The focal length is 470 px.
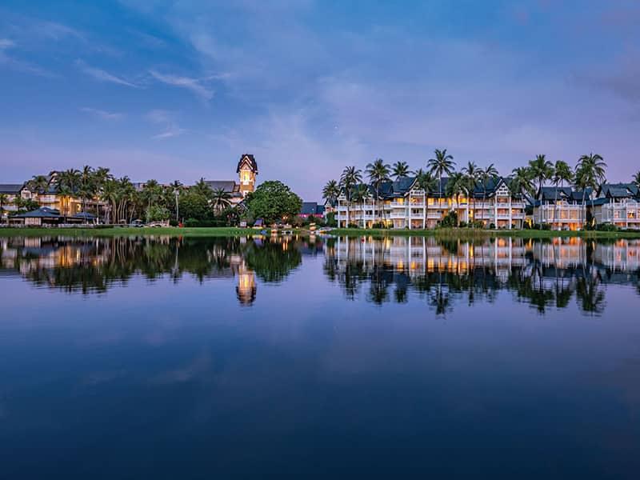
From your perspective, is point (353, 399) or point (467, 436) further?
point (353, 399)

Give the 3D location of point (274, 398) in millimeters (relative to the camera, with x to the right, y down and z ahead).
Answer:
(-884, 3036, 9109)

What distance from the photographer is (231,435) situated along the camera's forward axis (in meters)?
7.62

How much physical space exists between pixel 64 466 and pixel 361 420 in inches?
180

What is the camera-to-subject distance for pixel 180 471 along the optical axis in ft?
21.6

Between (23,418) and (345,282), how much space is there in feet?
61.8

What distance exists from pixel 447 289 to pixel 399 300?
13.8ft

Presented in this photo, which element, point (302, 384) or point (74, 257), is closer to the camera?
point (302, 384)

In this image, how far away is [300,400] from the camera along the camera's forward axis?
9.01 m

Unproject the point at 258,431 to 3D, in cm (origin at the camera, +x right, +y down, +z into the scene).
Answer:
(-102, 314, 777)

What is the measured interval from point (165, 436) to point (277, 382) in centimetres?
279

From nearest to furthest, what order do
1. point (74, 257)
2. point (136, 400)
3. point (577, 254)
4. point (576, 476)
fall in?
point (576, 476) → point (136, 400) → point (74, 257) → point (577, 254)

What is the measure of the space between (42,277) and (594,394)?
27400 mm

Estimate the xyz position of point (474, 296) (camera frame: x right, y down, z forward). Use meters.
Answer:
(6.79, 2.49, 20.91)

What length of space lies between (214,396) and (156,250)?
1726 inches

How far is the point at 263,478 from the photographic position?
648 cm

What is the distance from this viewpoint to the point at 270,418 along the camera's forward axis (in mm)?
8227

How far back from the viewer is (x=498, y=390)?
31.3 ft

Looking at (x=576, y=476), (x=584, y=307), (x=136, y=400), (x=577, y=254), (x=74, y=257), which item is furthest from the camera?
(x=577, y=254)

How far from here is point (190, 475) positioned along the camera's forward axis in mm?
6500

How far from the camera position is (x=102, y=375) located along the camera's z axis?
10375 millimetres

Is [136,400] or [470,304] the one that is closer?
[136,400]

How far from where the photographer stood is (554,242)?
7600 centimetres
